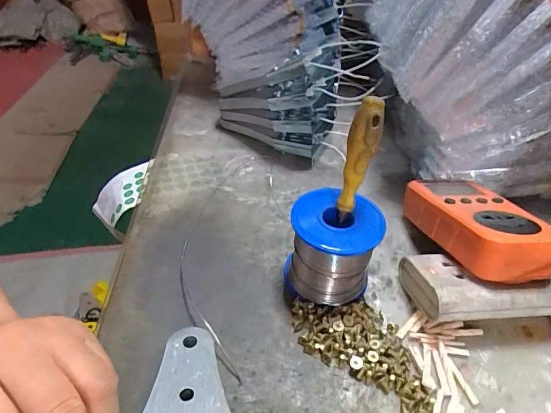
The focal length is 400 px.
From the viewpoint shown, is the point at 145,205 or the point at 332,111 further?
the point at 332,111

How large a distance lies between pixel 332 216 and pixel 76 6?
2691 mm

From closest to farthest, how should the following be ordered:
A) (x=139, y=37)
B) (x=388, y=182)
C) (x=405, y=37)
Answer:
(x=405, y=37) → (x=388, y=182) → (x=139, y=37)

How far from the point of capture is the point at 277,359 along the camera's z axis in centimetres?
26.4

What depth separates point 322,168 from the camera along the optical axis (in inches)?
16.99

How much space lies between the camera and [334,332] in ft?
0.894

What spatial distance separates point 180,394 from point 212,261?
0.114 metres

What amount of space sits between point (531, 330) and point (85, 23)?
107.24 inches

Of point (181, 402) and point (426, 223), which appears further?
point (426, 223)

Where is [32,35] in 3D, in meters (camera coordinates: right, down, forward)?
(-1.437, -1.007, 2.356)

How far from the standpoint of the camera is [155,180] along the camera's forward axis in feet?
1.287

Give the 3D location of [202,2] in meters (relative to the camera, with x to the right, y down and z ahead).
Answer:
(-0.087, -0.245, 0.479)

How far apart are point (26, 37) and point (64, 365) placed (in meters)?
2.786

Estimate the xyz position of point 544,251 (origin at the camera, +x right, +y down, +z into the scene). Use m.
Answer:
(0.175, 0.030, 0.260)

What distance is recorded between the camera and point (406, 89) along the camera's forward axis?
357 mm

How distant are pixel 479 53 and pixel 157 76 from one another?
2.217 meters

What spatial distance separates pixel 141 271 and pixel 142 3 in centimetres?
246.3

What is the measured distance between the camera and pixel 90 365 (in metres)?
0.181

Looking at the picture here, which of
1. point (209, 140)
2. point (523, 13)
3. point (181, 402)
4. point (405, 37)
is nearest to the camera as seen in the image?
point (181, 402)

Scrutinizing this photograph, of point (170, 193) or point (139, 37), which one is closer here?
point (170, 193)

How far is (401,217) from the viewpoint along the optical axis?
1.248 feet

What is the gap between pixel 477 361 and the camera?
271mm

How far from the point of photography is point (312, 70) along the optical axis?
39.8cm
